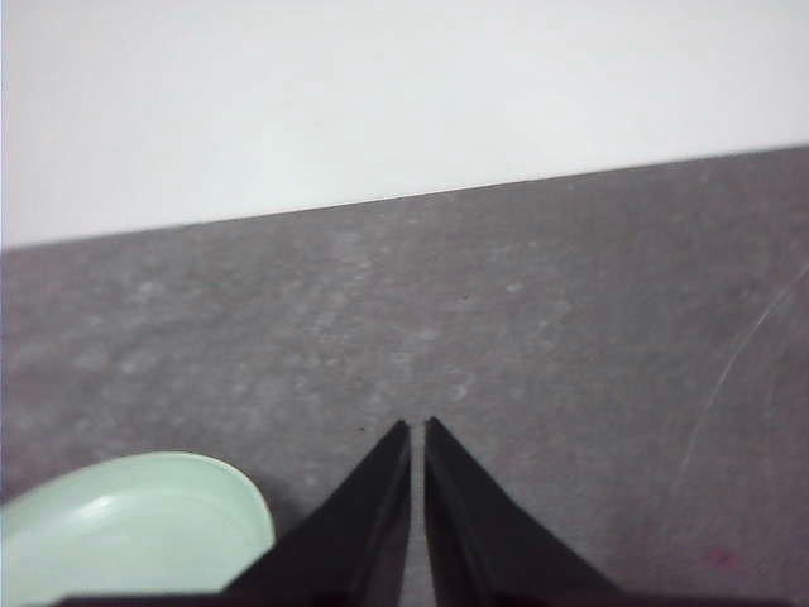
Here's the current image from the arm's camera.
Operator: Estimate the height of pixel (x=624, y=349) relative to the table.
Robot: about 0.000 metres
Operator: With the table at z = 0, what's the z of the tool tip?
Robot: about 0.142 metres
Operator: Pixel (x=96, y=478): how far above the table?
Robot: about 0.021 metres
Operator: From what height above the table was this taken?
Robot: about 0.225 metres
